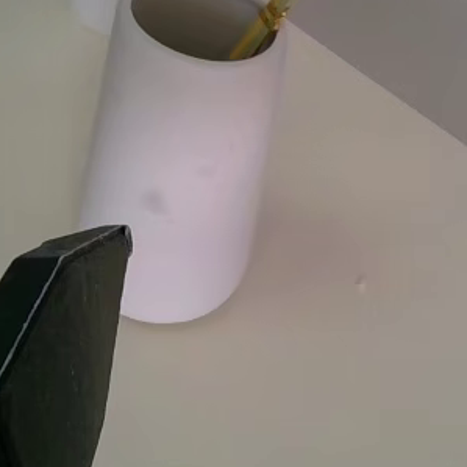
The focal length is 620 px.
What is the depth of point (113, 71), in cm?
20.3
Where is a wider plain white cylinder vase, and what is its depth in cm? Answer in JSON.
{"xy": [183, 122], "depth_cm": 19.7}
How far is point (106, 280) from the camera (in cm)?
9.0
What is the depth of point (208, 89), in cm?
19.0
